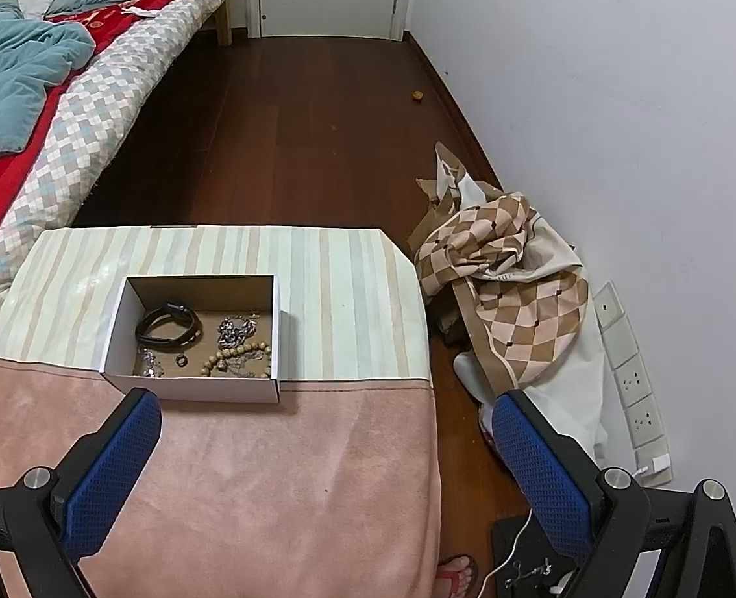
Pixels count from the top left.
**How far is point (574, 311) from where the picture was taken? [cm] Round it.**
about 74 centimetres

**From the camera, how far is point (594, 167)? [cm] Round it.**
about 77 centimetres

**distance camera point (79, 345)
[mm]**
about 398 millimetres

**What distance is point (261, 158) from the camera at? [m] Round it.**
about 1.29 metres

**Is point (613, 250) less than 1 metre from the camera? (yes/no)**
yes

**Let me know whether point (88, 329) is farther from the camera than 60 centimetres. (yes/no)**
no

